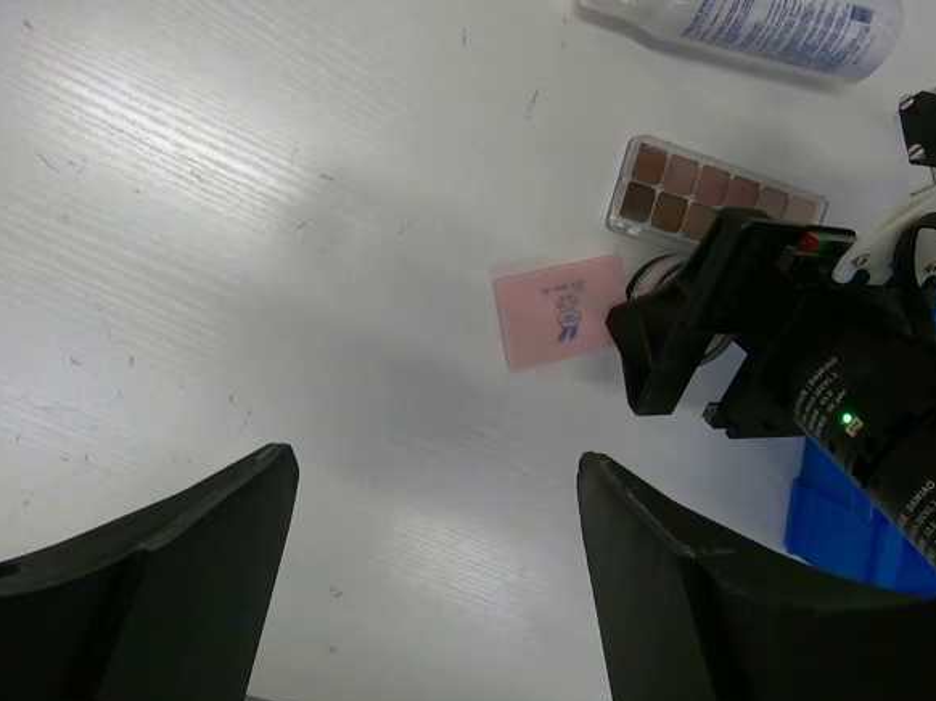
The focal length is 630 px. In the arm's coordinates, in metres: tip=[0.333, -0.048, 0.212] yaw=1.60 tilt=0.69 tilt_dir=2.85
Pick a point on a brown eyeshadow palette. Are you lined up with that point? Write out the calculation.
Brown eyeshadow palette: pixel (674, 188)
Spot straight below the gripper: (357, 338)
Offset right in the picture ≈ 0.176 m
Offset up in the picture ≈ 0.079 m
Picture right, in the arm's axes = (cos(yaw), sin(yaw)) = (cos(1.60), sin(1.60)) = (-0.029, 1.000)
Picture up, in the arm's axes = (-sin(yaw), cos(yaw)) = (-1.000, -0.029)
Move = offset right · picture right + offset up · picture up = 0.176 · (-0.029, 1.000) + 0.079 · (-1.000, -0.029) = (-0.084, 0.174) m
New position = tip + move = (0.333, -0.048) + (-0.084, 0.174) = (0.249, 0.126) m
Distance to move = √((-0.084)² + 0.174²) = 0.193 m
Lined up (within 0.02 m)? 0.193 ≥ 0.02, so no
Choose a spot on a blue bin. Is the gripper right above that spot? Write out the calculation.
Blue bin: pixel (838, 531)
Spot straight below the gripper: (357, 338)
Offset right in the picture ≈ 0.292 m
Offset up in the picture ≈ -0.126 m
Picture right, in the arm's axes = (cos(yaw), sin(yaw)) = (cos(1.60), sin(1.60)) = (-0.029, 1.000)
Picture up, in the arm's axes = (-sin(yaw), cos(yaw)) = (-1.000, -0.029)
Move = offset right · picture right + offset up · picture up = 0.292 · (-0.029, 1.000) + (-0.126) · (-1.000, -0.029) = (0.118, 0.296) m
New position = tip + move = (0.333, -0.048) + (0.118, 0.296) = (0.451, 0.248) m
Distance to move = √(0.118² + 0.296²) = 0.319 m
Lined up (within 0.02 m)? 0.319 ≥ 0.02, so no
